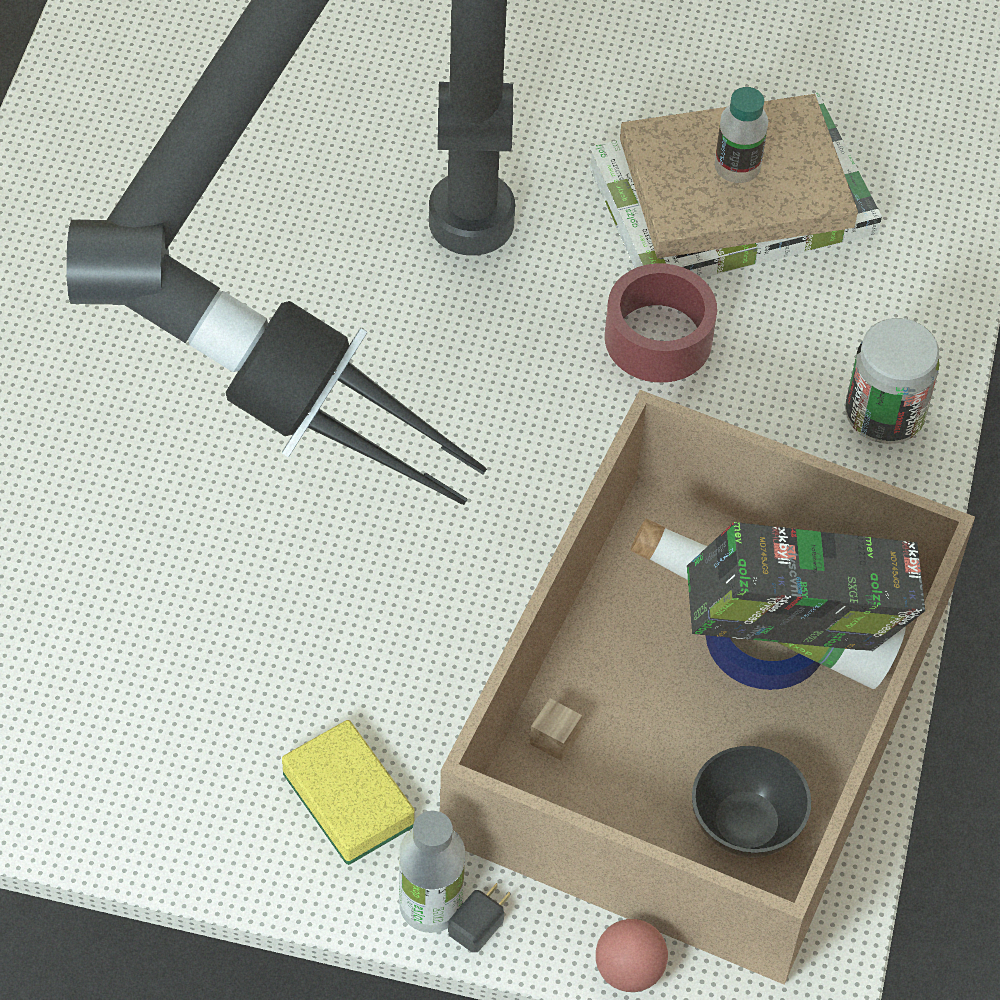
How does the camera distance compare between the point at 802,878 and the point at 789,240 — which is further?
the point at 789,240

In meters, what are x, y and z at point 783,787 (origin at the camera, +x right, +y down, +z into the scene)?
(0.230, 0.234, 2.344)

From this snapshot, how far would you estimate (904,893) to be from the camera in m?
2.996

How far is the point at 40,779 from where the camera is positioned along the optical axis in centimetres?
235.1

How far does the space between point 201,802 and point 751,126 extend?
0.788 metres

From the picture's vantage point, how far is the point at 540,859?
89.80 inches

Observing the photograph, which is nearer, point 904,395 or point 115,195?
point 904,395

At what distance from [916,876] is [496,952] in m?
0.850

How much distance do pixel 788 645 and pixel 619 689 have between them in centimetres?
14.8

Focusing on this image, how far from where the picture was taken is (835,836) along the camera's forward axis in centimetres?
221.0

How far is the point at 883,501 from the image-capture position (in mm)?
2395

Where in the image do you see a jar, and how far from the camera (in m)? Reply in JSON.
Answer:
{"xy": [892, 381], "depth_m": 2.480}

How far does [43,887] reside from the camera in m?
2.306

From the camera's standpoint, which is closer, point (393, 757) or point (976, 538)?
point (393, 757)

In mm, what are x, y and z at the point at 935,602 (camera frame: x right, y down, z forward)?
(352, 83, 2329)

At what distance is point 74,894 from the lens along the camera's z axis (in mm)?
2303

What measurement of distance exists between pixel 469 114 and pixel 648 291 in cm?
24.0

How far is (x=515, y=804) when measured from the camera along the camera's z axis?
2224 mm
